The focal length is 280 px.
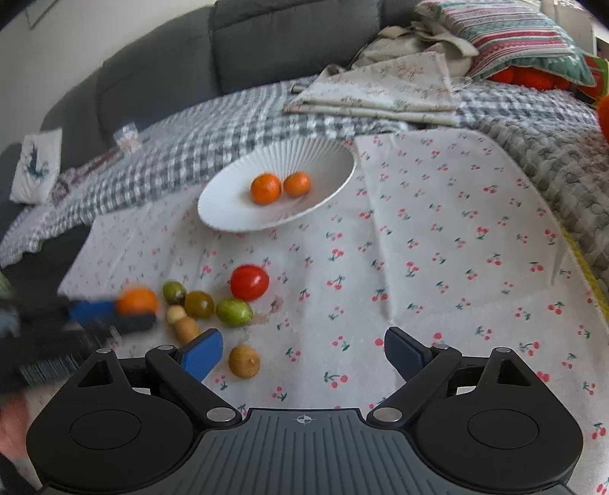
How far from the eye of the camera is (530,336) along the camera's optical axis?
16.3cm

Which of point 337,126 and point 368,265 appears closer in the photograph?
point 368,265

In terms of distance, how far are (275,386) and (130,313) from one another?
0.399ft

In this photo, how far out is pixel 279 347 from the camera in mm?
229

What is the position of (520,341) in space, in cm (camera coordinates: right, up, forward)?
(16.4, -6.0, 16.5)

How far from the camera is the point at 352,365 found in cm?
20.2

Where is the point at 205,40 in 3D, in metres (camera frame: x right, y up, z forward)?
(-0.357, 0.800, 0.738)

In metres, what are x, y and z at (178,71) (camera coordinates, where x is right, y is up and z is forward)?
(-0.459, 0.696, 0.782)

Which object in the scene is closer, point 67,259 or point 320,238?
point 320,238

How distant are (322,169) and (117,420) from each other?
0.369 metres

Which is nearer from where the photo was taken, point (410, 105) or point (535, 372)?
point (535, 372)

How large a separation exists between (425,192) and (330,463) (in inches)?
12.73

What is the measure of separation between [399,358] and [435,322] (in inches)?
4.58

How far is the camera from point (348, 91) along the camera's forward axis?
0.466 meters

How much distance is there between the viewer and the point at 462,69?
41.7 cm

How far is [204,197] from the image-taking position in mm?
366

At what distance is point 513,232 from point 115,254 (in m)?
0.572

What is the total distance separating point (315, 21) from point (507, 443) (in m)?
0.987

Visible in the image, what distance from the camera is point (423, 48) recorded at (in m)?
0.483

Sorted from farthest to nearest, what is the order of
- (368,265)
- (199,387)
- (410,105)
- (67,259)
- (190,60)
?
(190,60) → (67,259) → (410,105) → (368,265) → (199,387)

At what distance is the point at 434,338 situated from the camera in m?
0.197

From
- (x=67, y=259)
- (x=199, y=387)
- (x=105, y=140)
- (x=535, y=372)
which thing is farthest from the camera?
(x=105, y=140)

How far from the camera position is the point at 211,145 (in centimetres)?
47.3
